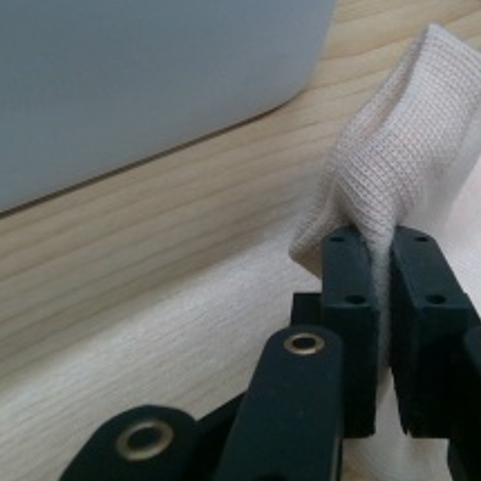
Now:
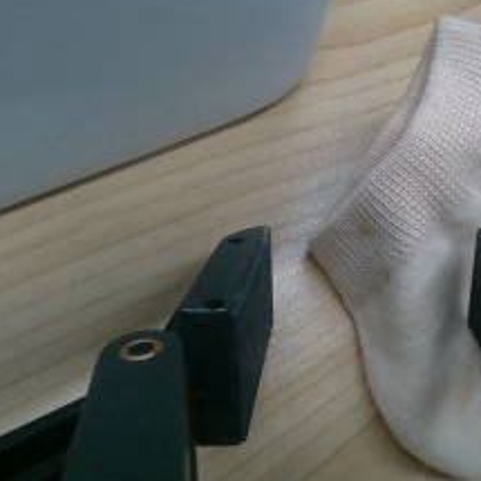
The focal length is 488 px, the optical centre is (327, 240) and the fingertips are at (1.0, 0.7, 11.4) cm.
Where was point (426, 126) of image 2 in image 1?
[402, 122]
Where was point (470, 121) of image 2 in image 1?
[436, 123]
